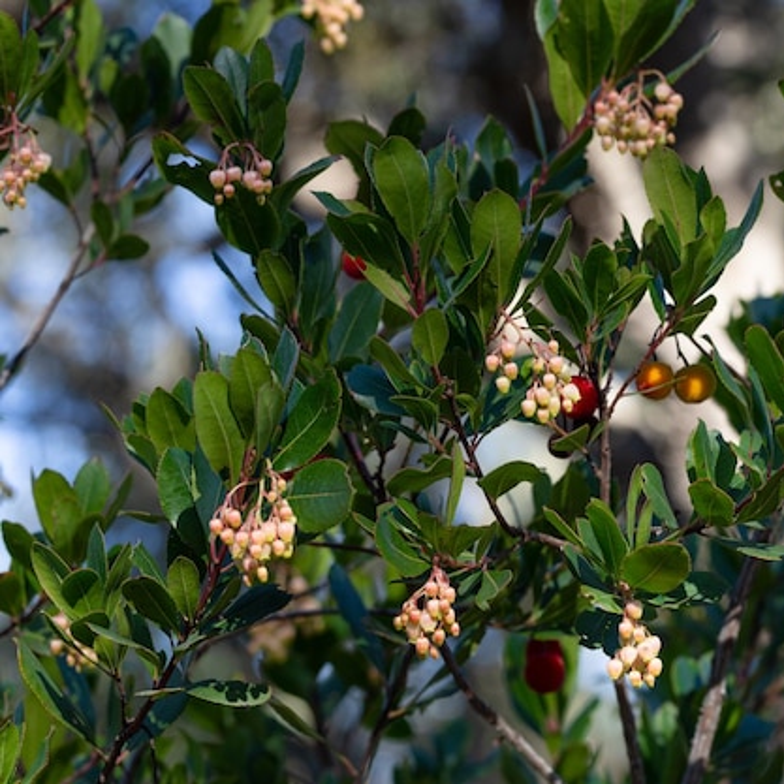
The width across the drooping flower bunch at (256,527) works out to 3.8 cm.
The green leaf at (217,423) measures 1.9 cm across.
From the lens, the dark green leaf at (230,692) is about 94.2 cm away.
